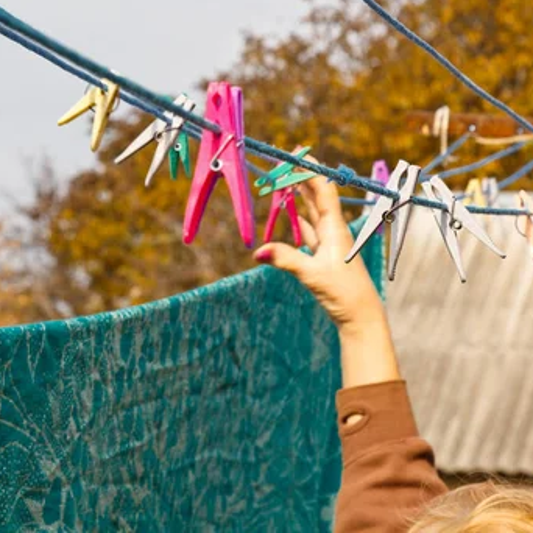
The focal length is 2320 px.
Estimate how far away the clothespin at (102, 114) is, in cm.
122.9
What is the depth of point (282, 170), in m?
1.343
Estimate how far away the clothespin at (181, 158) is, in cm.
132.1
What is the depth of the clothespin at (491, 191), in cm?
249.7
